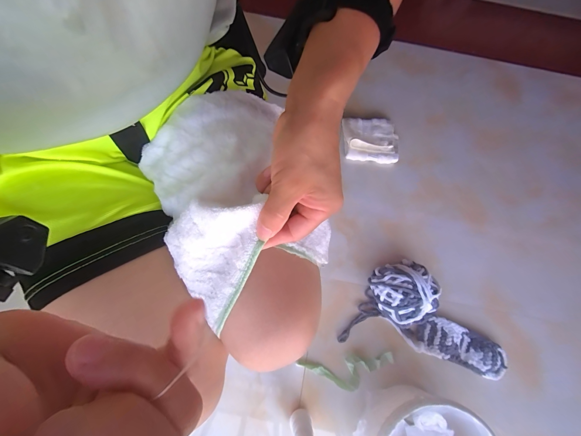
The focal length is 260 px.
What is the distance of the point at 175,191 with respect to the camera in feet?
0.890

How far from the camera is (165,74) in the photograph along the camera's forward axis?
0.769 feet

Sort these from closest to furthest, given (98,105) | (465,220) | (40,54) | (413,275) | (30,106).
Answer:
1. (40,54)
2. (30,106)
3. (98,105)
4. (413,275)
5. (465,220)

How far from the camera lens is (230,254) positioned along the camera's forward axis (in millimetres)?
231

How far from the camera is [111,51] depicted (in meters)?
0.185

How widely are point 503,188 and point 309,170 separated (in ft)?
2.811

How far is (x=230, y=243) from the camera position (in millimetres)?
231

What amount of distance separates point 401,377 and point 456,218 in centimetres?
43.3

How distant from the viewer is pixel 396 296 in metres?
0.564

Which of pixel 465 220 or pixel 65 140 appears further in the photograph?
pixel 465 220

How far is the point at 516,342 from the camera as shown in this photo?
0.599 metres

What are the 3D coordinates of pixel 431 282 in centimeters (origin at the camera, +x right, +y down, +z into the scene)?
(31.5, 14.4, 58.6)

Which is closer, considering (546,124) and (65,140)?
(65,140)

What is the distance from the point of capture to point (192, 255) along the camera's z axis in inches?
9.37

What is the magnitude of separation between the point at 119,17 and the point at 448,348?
0.753m

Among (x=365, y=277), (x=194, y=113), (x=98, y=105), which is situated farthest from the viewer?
(x=365, y=277)

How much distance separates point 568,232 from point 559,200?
0.323 ft

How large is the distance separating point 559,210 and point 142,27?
107.3 cm

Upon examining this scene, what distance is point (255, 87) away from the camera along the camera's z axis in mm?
339

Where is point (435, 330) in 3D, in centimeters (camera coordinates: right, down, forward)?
(33.3, 25.9, 60.2)

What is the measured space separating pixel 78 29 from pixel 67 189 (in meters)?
0.168

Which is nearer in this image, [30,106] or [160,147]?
[30,106]

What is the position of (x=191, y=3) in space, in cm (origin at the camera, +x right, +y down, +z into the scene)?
(-7.5, -16.3, 19.8)
